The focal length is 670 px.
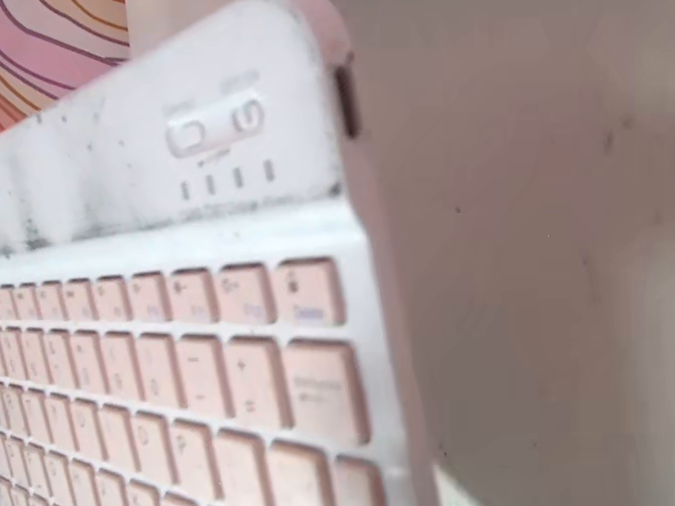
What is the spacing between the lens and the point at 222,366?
11.9cm

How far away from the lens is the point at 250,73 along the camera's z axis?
93 mm

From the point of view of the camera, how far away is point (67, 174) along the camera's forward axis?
150 millimetres

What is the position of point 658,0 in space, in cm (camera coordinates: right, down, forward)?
(5.4, -3.9, 10.5)

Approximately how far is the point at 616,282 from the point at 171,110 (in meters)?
0.086

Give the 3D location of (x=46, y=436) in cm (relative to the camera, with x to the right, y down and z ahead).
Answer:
(-8.1, 4.9, 20.4)

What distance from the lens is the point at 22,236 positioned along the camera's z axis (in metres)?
0.180

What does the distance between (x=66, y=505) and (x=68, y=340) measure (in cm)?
5.8

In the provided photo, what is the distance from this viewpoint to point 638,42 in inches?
4.35

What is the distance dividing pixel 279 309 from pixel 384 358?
2.1 cm

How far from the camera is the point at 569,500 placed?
14.7 cm

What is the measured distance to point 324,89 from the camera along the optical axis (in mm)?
84

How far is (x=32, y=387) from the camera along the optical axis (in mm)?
205

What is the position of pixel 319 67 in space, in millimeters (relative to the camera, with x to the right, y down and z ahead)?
(-2, -21, 83)

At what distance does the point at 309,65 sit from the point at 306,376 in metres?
0.041

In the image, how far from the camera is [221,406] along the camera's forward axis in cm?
12.1
